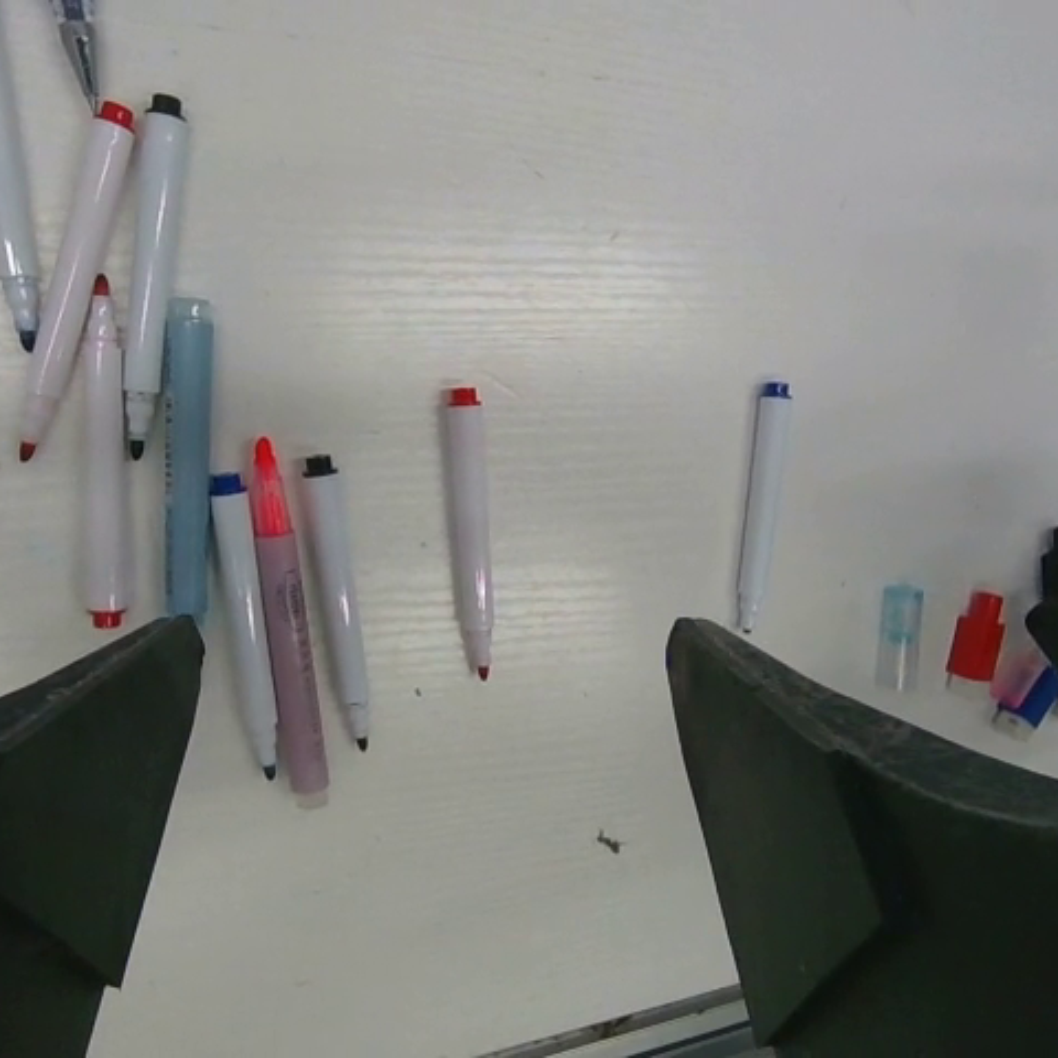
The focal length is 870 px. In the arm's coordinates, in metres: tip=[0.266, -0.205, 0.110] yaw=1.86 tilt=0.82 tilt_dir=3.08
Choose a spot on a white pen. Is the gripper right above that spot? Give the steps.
White pen: pixel (325, 505)
Spot straight below the gripper: (325, 556)
Offset right in the image ≈ 0.000 m
Offset up in the image ≈ 0.014 m
Image right, in the arm's axes = (cos(yaw), sin(yaw)) = (cos(1.86), sin(1.86)) = (-0.285, 0.958)
Image up, in the arm's axes = (-sin(yaw), cos(yaw)) = (-0.958, -0.285)
Move = offset right × image right + offset up × image up = 0.000 × (-0.285, 0.958) + 0.014 × (-0.958, -0.285) = (-0.013, -0.004) m
Goal = tip + move = (0.266, -0.205) + (-0.013, -0.004) = (0.253, -0.209) m
Length of the move = √((-0.013)² + (-0.004)²) = 0.014 m
Lined up (within 0.02 m)? 0.014 < 0.02, so yes
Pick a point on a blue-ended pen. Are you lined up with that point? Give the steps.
Blue-ended pen: pixel (188, 314)
Spot straight below the gripper: (325, 556)
Offset right in the image ≈ -0.034 m
Offset up in the image ≈ 0.063 m
Image right, in the arm's axes = (cos(yaw), sin(yaw)) = (cos(1.86), sin(1.86)) = (-0.285, 0.958)
Image up, in the arm's axes = (-sin(yaw), cos(yaw)) = (-0.958, -0.285)
Move = offset right × image right + offset up × image up = -0.034 × (-0.285, 0.958) + 0.063 × (-0.958, -0.285) = (-0.051, -0.051) m
Goal = tip + move = (0.266, -0.205) + (-0.051, -0.051) = (0.215, -0.256) m
Length of the move = √((-0.051)² + (-0.051)²) = 0.072 m
Lined up (within 0.02 m)? 0.072 ≥ 0.02, so no
